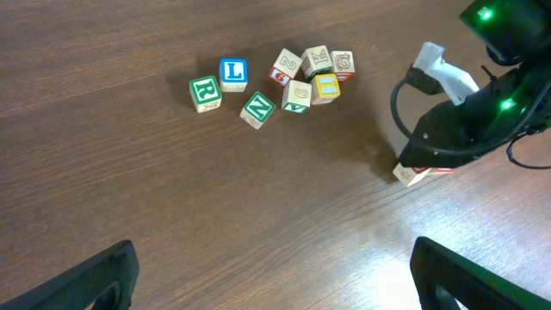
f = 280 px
(1) In this gripper-camera shot, is the neighbour cube at 259,108 positioned within 41 centimetres of the fingertips, measured point to point? Return JSON.
Solution: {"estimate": true}
(2) From the camera's view, does the gripper sit left or right of the blue-faced cube at 234,70? Return JSON.
Solution: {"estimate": "right"}
(3) Does forward motion of 10 centimetres put the gripper's fingertips on the far side of the point level with the blue-faced cube at 234,70? Return JSON.
Solution: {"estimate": false}
(4) up or down in the image to move the gripper away from the blue-faced cube at 234,70? Return JSON.
Solution: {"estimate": "down"}
